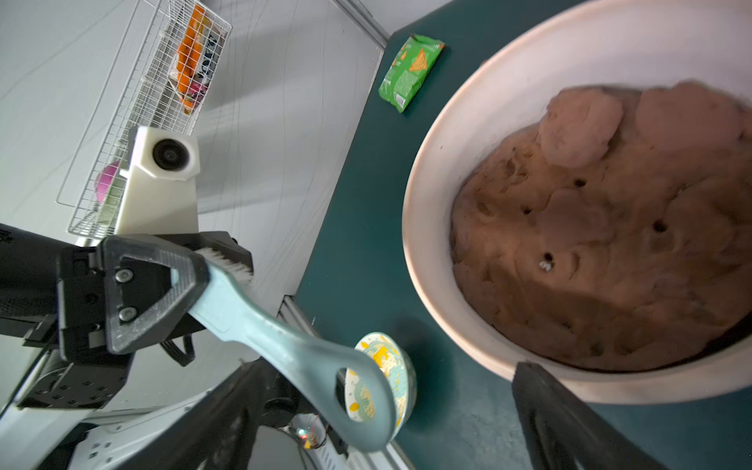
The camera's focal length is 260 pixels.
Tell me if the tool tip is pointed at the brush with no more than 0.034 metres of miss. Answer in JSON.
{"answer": false}
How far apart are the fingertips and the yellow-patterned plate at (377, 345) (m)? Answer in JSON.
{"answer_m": 0.302}
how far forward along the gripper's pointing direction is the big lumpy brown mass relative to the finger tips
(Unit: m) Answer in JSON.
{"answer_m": 0.097}
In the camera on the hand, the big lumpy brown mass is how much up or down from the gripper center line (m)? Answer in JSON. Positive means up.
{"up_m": 0.019}
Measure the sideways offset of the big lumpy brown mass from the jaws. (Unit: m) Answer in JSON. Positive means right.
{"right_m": 0.143}
